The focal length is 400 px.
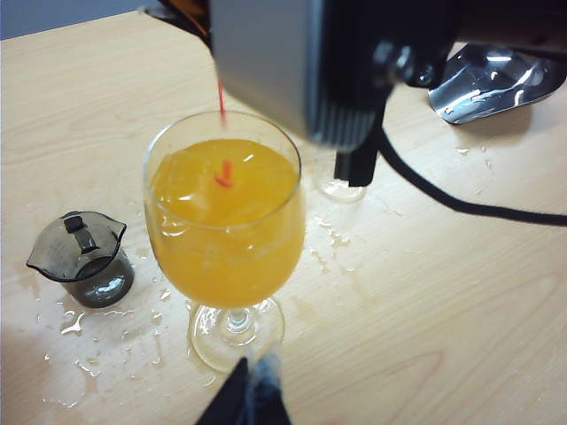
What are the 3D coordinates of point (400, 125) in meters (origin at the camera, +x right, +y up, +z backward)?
(0.131, 0.105, -0.481)

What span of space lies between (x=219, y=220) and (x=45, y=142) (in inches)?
13.61

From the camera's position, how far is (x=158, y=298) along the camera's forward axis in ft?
1.102

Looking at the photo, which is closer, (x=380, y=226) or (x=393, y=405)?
(x=393, y=405)

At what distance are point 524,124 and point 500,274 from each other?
0.226 meters

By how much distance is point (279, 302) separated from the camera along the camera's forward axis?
34.2 cm

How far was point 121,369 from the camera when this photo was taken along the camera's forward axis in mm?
303

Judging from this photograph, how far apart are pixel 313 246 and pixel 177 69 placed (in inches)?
11.63

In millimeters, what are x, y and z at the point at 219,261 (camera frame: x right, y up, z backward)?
(-30, -20, -166)

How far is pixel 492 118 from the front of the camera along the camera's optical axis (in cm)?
50.1

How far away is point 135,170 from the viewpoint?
41.0 cm

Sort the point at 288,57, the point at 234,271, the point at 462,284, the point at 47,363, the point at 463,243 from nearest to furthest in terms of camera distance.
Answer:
the point at 288,57 < the point at 234,271 < the point at 47,363 < the point at 462,284 < the point at 463,243

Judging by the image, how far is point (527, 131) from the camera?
49.2 centimetres

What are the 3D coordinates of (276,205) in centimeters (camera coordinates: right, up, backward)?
(-0.6, 0.3, -17.5)

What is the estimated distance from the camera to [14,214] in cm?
36.9

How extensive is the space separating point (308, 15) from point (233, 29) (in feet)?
0.049

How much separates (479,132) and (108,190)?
16.57 inches

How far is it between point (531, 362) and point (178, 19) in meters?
0.358

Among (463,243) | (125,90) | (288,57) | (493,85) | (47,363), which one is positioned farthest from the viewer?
(493,85)

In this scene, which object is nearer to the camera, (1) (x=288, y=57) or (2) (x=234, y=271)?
(1) (x=288, y=57)

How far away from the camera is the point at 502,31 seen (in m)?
0.120

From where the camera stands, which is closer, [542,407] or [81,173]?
[542,407]

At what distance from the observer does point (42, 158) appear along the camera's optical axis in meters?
0.408
